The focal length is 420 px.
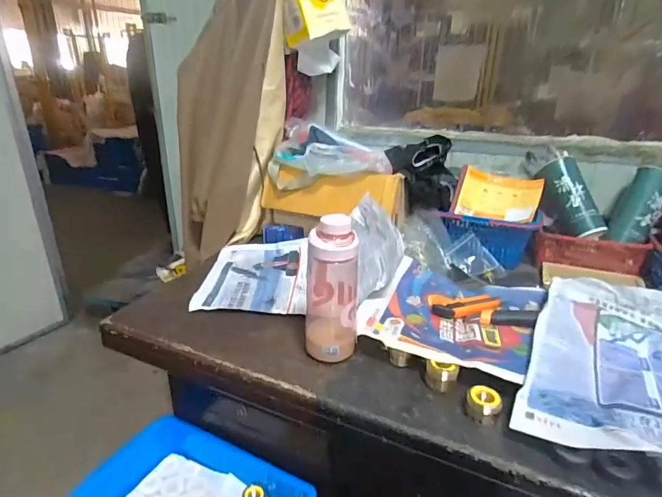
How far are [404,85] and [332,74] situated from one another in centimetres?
19.0

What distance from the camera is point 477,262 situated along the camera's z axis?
863 mm

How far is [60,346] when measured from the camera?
1940mm

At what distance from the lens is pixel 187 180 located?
1078 millimetres

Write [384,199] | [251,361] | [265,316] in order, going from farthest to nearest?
1. [384,199]
2. [265,316]
3. [251,361]

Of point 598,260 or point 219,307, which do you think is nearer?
point 219,307

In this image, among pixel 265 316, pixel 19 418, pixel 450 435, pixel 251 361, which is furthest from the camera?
pixel 19 418

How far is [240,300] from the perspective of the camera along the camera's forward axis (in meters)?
0.756

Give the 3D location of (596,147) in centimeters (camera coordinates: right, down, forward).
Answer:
(56.3, -21.5, 92.9)

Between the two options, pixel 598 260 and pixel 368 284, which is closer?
pixel 368 284

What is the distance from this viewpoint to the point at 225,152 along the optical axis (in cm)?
100.4

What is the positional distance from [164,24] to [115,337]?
1.003 meters

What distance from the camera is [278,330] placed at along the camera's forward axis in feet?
2.250

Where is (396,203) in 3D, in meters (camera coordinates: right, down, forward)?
(0.138, -0.097, 0.901)

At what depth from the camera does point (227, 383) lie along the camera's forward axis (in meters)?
0.618

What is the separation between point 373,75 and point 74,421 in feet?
6.591

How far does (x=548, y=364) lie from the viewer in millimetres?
572

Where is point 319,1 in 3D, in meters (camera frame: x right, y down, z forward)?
(-0.027, -0.543, 0.914)

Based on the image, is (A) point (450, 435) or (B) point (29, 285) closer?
(A) point (450, 435)

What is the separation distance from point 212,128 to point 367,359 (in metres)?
0.705

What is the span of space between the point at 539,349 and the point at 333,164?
50.8 cm

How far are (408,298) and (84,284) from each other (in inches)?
79.35

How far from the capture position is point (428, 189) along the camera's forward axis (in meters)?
0.908
